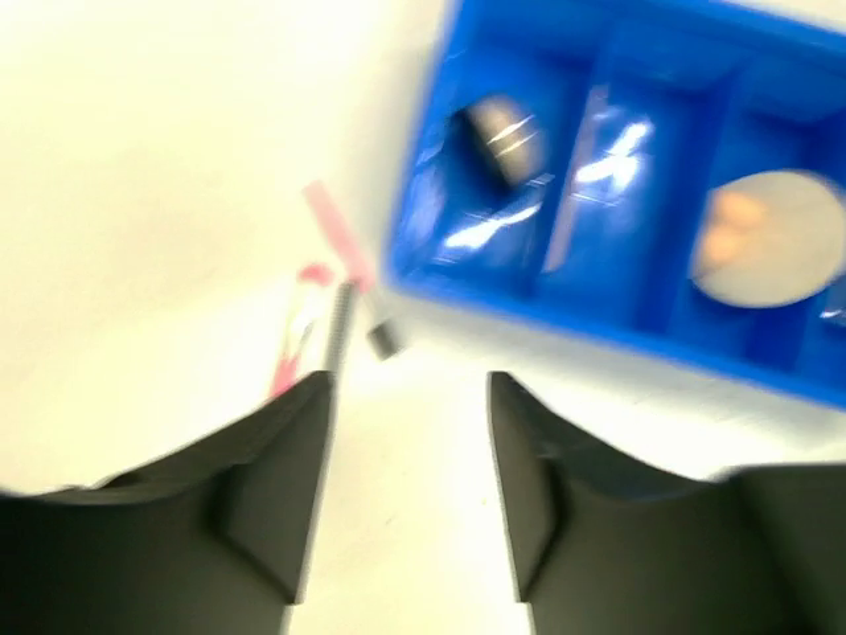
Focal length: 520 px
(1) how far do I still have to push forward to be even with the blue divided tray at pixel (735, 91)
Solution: 21 centimeters forward.
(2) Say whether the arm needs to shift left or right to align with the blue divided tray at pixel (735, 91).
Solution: The blue divided tray at pixel (735, 91)? right.
